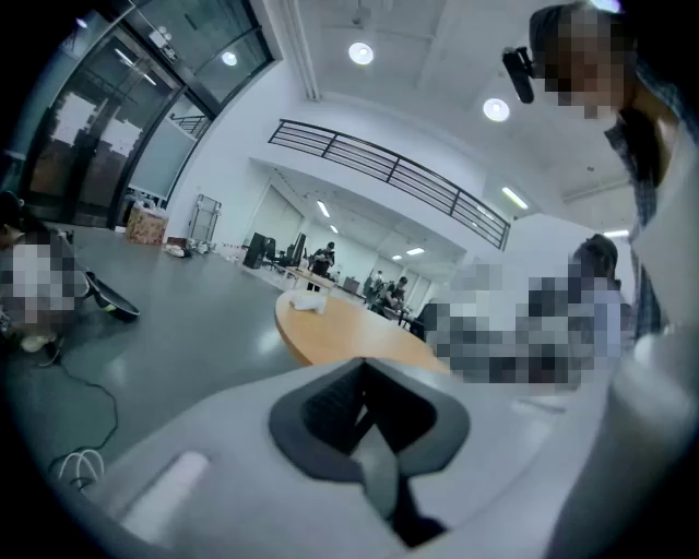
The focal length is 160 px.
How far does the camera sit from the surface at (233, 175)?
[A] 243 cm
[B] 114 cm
A
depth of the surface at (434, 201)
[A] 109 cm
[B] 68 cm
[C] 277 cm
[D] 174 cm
C
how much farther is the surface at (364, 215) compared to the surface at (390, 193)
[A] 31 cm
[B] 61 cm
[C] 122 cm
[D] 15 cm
C
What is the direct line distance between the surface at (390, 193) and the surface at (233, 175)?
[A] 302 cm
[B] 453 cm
A
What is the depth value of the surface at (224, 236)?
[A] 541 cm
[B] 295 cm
B
